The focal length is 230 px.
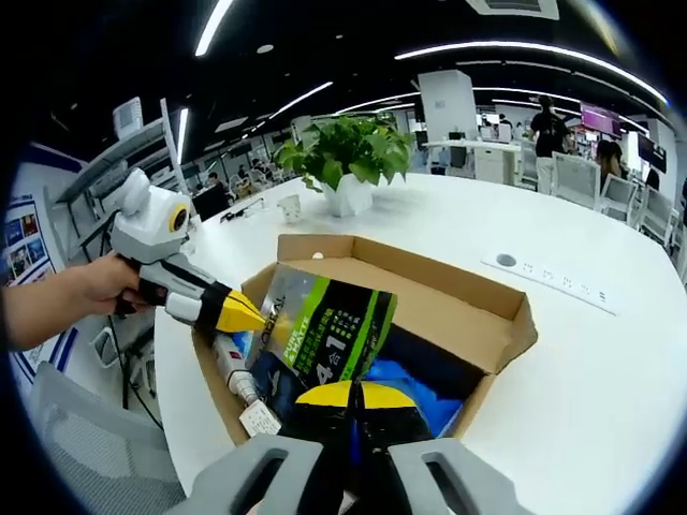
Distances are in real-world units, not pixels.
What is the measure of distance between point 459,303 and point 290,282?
0.677ft

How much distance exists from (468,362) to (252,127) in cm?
711.4

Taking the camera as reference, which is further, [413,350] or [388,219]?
[388,219]

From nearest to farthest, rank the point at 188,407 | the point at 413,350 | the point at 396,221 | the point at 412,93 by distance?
the point at 413,350 < the point at 188,407 < the point at 396,221 < the point at 412,93

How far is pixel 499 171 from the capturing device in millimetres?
2193

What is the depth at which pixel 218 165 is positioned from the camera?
5037mm

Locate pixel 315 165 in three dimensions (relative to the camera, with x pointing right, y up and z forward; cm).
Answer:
(-9.9, 28.2, 52.8)

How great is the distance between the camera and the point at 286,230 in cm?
67.5

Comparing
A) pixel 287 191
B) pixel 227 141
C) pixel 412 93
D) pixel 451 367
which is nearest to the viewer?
pixel 451 367

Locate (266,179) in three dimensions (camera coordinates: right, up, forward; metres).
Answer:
(-2.132, 2.362, 4.942)

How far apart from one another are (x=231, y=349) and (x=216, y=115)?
5.826 meters

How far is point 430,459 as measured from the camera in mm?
48

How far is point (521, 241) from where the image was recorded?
1.253ft

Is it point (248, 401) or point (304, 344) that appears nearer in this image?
point (304, 344)

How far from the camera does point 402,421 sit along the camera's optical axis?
0.228ft

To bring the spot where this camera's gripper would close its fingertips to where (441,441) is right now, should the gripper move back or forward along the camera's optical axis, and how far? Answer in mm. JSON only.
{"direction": "back", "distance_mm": 74}

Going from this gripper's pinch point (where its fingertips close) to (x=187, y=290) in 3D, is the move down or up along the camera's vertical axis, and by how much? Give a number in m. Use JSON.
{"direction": "up", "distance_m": 0.043}

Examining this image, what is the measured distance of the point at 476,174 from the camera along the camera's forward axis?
8.083 feet

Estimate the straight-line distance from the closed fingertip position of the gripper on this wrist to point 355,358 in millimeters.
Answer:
13

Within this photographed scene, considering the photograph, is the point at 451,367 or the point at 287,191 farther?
the point at 287,191

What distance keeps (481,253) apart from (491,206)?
28.4cm

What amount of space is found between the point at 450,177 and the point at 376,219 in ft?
1.767

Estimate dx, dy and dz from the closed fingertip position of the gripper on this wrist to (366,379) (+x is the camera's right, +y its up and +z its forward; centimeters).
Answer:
(-0.1, -2.7, 4.0)

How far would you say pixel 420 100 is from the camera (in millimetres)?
4308

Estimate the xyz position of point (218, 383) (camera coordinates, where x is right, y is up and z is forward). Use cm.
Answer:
(-13.6, -10.9, 18.1)

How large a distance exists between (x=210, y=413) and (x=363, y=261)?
1.109ft

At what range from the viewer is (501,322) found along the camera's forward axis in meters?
0.223
